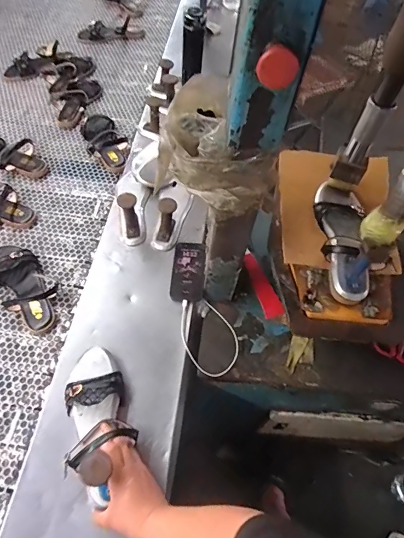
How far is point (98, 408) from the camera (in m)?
0.604
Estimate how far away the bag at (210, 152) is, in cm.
56.2
